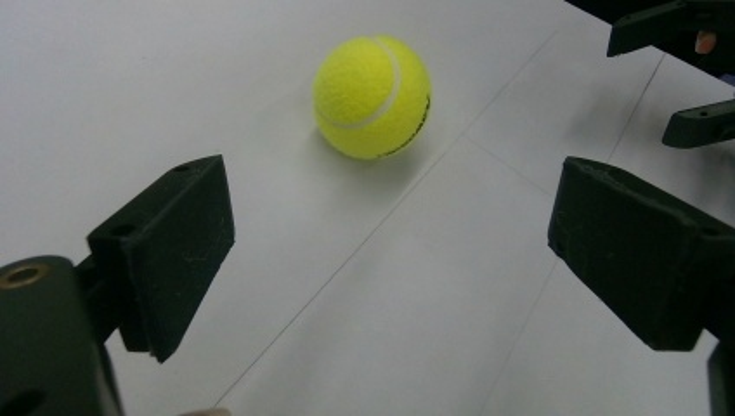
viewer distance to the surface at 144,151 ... 20.6 centimeters.
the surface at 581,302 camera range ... 21.0 centimeters.
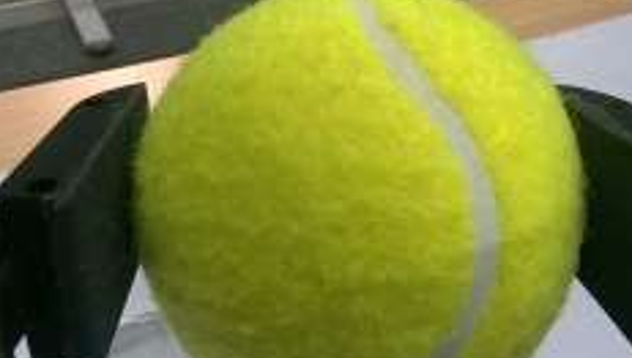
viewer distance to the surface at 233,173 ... 7.9 centimeters.
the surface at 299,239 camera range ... 7.6 centimeters.
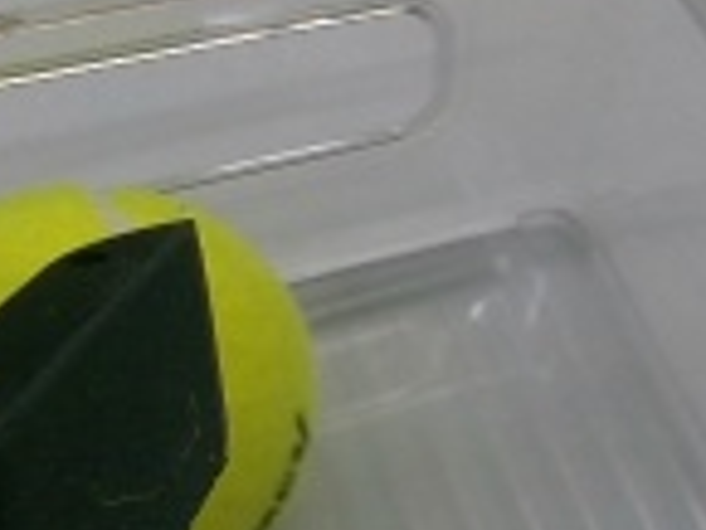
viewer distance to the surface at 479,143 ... 25.2 centimeters.
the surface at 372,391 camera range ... 21.1 centimeters.
